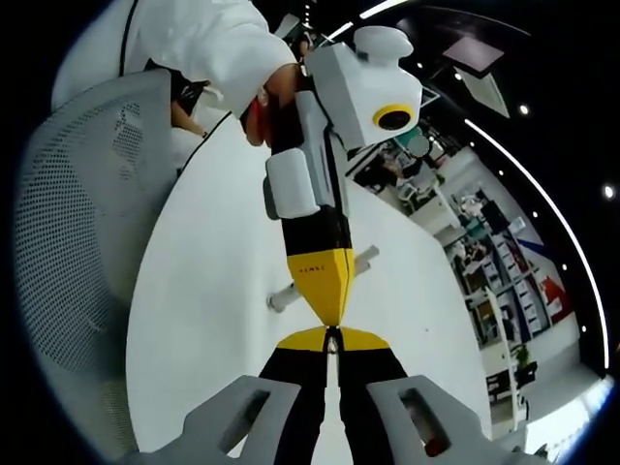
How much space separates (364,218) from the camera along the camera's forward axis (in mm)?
552

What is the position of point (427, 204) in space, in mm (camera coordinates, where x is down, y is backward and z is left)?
(-554, -3193, -1807)

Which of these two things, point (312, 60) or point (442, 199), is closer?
point (312, 60)

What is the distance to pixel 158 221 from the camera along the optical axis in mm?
196

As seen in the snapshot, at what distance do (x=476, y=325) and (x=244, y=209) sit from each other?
192.07 inches

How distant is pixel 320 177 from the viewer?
9.5 centimetres

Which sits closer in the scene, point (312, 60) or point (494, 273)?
point (312, 60)

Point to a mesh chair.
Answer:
(88,223)

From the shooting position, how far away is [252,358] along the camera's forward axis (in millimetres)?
187

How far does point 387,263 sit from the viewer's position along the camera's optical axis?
0.496 m

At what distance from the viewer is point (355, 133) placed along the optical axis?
130mm

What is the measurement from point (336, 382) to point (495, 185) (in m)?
6.366

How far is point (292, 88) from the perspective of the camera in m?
0.091

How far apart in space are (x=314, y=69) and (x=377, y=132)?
0.063 meters

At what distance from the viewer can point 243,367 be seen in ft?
0.575

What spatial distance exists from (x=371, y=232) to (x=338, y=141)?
16.02 inches

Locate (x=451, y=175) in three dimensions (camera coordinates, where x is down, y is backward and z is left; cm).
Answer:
(-174.4, -484.6, -367.7)

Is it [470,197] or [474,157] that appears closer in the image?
[470,197]
